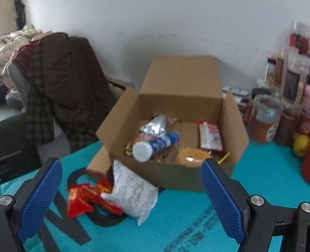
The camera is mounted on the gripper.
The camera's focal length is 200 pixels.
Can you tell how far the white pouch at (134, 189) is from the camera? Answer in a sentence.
Along the camera's viewing axis, the white pouch at (134, 189) is 31.0 centimeters out.

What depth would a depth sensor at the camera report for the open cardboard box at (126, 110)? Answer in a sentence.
The z-distance from the camera to the open cardboard box at (126, 110) is 44.6 centimeters.

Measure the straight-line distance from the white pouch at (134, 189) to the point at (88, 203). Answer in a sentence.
Between the white pouch at (134, 189) and the point at (88, 203), the distance is 10.7 centimeters.

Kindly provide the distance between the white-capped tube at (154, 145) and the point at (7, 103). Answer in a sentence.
A string stretched from the white-capped tube at (154, 145) to the point at (7, 103) would measure 151.6 centimeters.

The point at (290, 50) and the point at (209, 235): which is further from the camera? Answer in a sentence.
Out of the point at (290, 50) and the point at (209, 235), the one further from the camera is the point at (290, 50).

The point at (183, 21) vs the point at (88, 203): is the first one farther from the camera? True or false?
true

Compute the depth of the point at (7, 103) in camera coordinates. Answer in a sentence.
In this image, the depth of the point at (7, 103) is roughly 125.3 centimeters.

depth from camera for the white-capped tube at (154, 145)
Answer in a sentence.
The camera sees the white-capped tube at (154, 145) at a depth of 33.4 centimeters.

